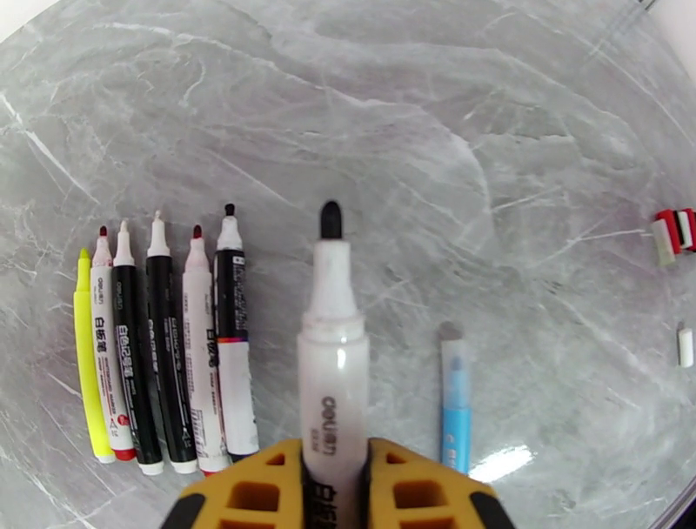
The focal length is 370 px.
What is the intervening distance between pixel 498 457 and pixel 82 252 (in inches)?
10.59

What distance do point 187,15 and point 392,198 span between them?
0.721ft

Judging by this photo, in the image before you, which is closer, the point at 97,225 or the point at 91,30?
the point at 97,225

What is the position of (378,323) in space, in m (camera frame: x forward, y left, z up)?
(0.184, -0.019, -0.025)

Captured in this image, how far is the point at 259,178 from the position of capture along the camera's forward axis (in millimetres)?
191

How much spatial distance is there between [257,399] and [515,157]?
20.9 centimetres

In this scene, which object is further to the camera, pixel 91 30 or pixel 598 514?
pixel 91 30

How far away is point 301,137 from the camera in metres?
0.20

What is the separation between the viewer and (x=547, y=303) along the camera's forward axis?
0.19 meters

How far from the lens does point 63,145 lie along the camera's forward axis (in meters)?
0.19

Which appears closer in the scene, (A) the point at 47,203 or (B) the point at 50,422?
(B) the point at 50,422

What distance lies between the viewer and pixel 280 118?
0.20 meters

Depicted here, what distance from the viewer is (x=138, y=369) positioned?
0.16 meters

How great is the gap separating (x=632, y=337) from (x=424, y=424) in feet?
0.57

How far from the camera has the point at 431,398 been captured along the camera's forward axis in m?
0.18

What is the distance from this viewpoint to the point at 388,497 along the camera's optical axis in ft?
0.20

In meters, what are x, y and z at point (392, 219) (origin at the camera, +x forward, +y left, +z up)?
(0.192, -0.028, 0.029)

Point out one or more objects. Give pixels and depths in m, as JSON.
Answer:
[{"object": "black-tipped pen", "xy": [331, 347], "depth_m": 0.068}]
